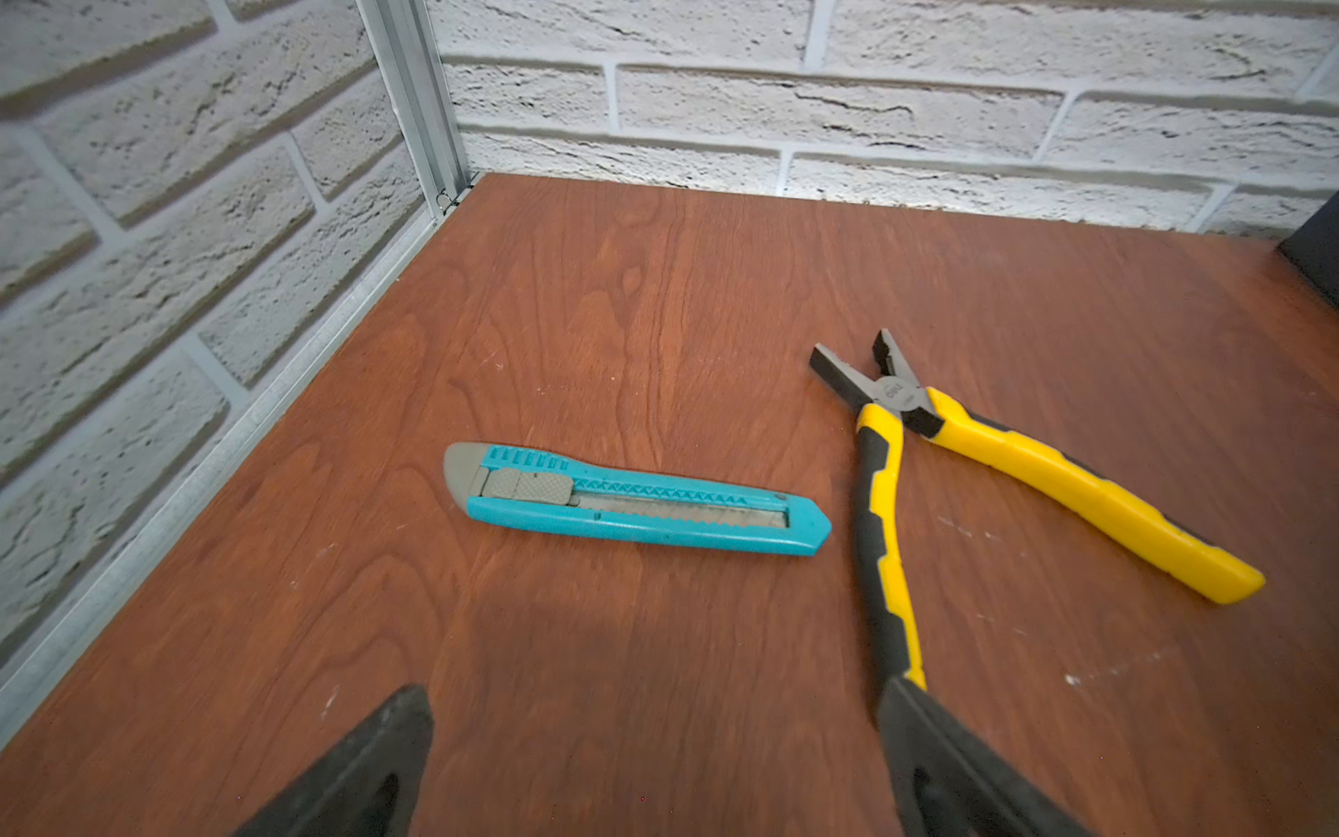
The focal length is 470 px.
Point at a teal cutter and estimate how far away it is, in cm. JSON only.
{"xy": [527, 489], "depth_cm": 18.9}
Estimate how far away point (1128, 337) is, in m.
0.270
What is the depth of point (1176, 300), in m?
0.291
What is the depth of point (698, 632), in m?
0.169
